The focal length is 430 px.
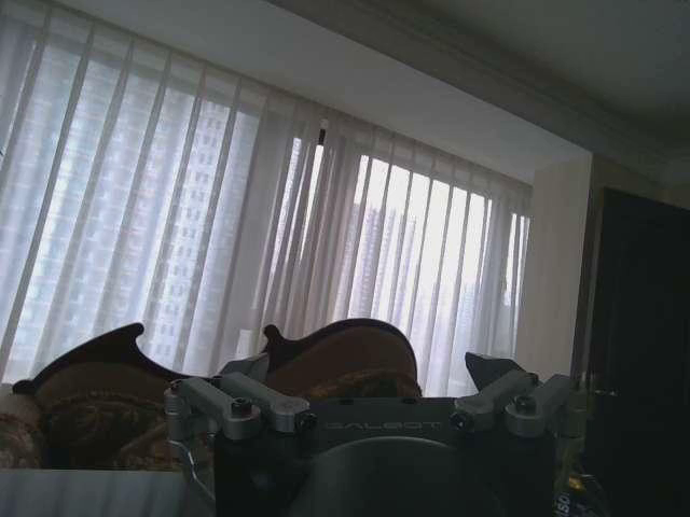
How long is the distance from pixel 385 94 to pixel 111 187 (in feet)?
4.949

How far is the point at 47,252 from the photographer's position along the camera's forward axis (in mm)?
2055

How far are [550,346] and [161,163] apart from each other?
7.865ft

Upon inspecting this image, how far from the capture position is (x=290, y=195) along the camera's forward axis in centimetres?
260.6

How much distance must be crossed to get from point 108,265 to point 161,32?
1.199 meters

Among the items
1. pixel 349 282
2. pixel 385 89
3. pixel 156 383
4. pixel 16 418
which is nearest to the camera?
pixel 16 418

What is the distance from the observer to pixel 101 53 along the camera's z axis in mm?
2199

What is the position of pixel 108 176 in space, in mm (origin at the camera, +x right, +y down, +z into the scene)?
(-1231, -451, 2181)

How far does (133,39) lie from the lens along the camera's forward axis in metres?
2.245

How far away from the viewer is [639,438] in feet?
7.192

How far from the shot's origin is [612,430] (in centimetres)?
215.6

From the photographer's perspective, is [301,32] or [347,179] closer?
[301,32]

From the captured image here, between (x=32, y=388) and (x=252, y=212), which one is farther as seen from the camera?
(x=252, y=212)

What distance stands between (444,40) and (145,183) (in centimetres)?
167.2

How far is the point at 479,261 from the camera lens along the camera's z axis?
319.9 centimetres

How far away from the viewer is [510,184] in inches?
132.94

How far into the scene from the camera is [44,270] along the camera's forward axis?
204.7cm

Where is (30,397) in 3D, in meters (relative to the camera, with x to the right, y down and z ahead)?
(-1.102, 0.471, 1.469)

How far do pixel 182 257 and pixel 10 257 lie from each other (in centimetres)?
77.1

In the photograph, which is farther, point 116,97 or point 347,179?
point 347,179

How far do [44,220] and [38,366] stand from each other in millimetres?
708

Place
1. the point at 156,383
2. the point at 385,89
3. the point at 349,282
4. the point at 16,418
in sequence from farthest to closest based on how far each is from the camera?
the point at 349,282 → the point at 385,89 → the point at 156,383 → the point at 16,418

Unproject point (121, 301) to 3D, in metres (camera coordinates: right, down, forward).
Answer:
(-1.161, 0.195, 2.178)
